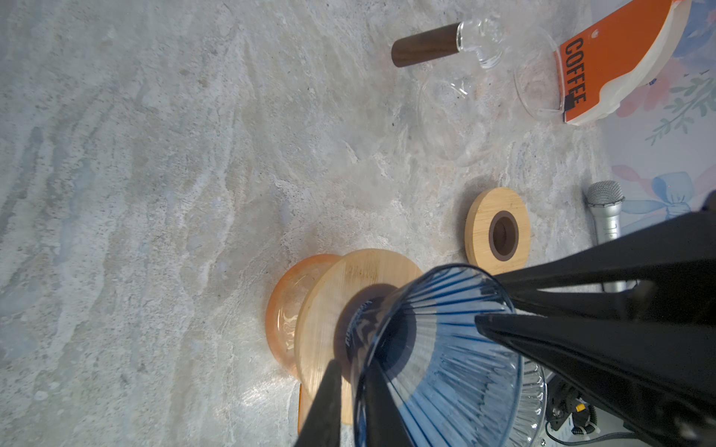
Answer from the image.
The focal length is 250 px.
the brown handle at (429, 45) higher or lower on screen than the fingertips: higher
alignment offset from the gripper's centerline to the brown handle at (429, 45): right: 7.1 cm; up: 12.3 cm
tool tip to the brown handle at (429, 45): 24.6 cm
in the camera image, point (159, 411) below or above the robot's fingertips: below
